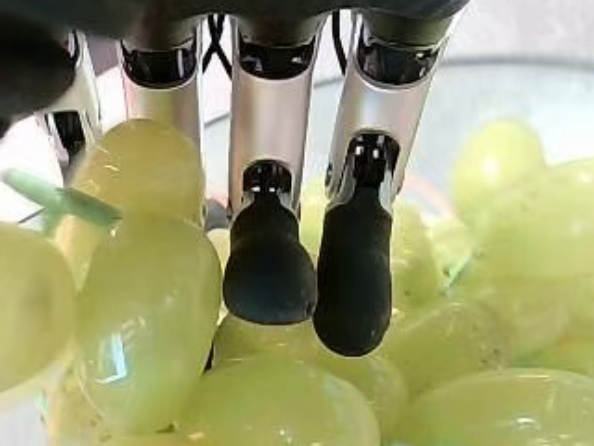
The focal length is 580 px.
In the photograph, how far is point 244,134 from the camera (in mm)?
132

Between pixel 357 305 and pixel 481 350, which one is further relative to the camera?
pixel 481 350

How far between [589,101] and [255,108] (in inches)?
25.92

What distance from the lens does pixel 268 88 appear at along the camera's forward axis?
0.126 meters

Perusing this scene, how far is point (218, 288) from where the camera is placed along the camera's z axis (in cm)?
9.0

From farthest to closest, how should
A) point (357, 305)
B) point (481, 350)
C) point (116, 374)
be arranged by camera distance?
point (481, 350)
point (357, 305)
point (116, 374)

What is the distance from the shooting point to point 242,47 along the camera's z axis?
0.397 feet

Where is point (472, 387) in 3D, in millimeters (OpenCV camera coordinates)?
(34, 32, 114)

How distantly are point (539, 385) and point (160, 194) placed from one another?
0.252 feet

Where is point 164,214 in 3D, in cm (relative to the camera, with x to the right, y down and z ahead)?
(-2.1, -0.1, 9.3)

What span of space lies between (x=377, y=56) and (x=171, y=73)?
3.9 centimetres

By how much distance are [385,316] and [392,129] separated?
0.041 meters

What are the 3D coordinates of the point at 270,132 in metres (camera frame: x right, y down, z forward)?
(-0.006, -0.019, 0.131)

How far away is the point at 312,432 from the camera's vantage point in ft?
0.281

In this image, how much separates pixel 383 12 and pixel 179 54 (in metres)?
0.046

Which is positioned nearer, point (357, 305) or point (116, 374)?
point (116, 374)

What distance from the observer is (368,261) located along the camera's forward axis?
113 mm

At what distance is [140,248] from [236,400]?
2.8cm

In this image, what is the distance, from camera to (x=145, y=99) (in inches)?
4.73

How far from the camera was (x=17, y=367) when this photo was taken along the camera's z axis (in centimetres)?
6.6

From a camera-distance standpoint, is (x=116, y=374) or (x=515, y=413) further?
(x=515, y=413)

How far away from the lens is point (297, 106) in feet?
0.430

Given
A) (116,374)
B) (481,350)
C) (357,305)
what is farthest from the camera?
(481,350)
